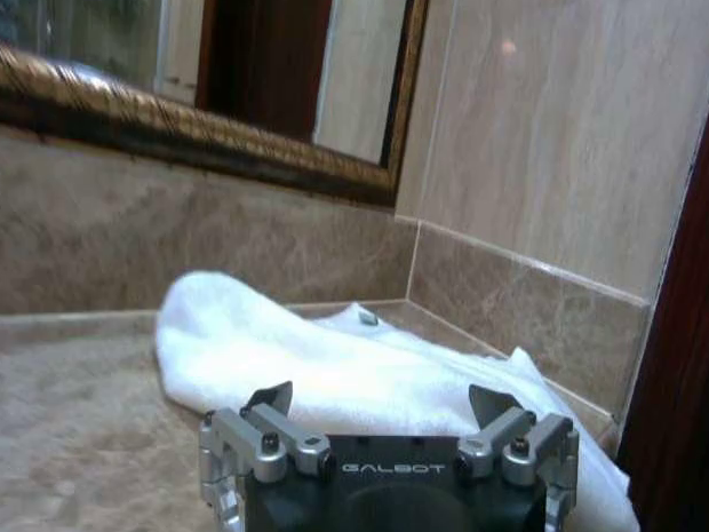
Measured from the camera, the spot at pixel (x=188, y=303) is thirty-two centimetres away.
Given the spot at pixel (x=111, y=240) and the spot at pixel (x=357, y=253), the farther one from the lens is the spot at pixel (x=357, y=253).
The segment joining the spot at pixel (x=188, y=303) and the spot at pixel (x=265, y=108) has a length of one hundred five centimetres.
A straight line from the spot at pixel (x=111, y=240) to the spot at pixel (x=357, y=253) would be thirty-two centimetres long.
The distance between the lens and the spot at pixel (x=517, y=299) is fifty-four centimetres.
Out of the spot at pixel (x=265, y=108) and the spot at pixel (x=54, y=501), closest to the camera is the spot at pixel (x=54, y=501).
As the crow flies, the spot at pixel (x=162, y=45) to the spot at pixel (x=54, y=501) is one hundred eighty-four centimetres.
